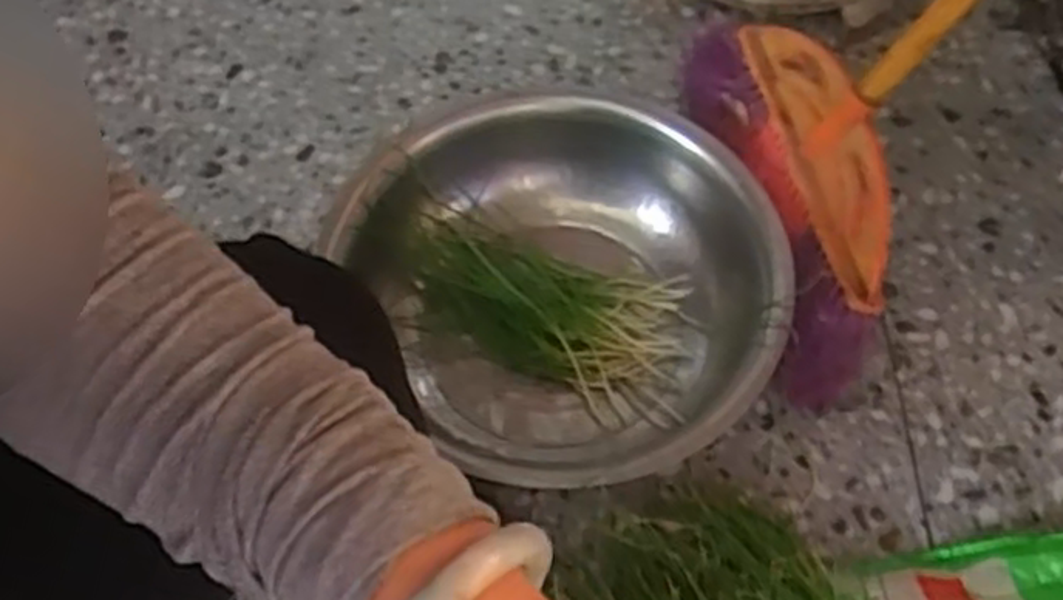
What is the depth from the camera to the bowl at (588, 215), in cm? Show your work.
Edge pixels: (319, 251), (789, 251)
Real size across the line of sight ~ 36.9 cm
Apparent size = 789 - 319 = 470 px
Focal length ~ 1010 px
Distance from the camera = focal length * real size / apparent size = 1010 * 36.9 / 470 = 79.3 cm
